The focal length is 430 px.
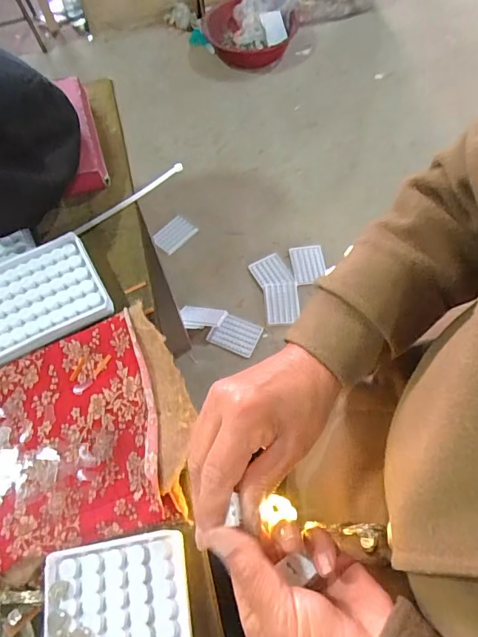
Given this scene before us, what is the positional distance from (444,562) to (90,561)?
0.227 m

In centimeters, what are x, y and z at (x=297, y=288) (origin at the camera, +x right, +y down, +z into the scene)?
(16.2, -8.4, 119.5)

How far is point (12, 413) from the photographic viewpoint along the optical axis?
0.353 meters

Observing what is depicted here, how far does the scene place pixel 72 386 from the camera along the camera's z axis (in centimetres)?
36.0

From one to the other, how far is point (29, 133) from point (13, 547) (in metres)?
0.359

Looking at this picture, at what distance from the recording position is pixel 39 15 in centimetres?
169.3

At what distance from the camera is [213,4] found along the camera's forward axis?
169.8 centimetres

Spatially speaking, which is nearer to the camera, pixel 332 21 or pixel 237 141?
pixel 237 141

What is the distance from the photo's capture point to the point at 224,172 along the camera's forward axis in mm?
1381

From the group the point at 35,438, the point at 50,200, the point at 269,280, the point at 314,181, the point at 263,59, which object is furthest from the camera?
the point at 263,59

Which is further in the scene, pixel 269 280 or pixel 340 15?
pixel 340 15

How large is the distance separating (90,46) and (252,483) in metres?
2.065

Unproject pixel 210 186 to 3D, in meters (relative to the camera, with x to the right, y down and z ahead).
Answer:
(-0.090, -0.415, 1.359)

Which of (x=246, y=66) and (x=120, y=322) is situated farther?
(x=246, y=66)

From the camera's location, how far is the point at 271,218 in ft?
4.330

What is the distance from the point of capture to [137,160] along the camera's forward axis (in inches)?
57.61

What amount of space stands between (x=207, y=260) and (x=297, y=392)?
1009 mm

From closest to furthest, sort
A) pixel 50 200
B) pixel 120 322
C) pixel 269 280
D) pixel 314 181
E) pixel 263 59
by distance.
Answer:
pixel 120 322 → pixel 50 200 → pixel 269 280 → pixel 314 181 → pixel 263 59

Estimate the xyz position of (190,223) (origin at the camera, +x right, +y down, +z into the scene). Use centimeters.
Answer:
(-14.5, -28.6, 129.3)

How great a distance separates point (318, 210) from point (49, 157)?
1050 mm

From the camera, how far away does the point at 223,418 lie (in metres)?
0.262

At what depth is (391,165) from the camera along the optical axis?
1460 millimetres

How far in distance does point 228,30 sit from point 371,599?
1.819 metres
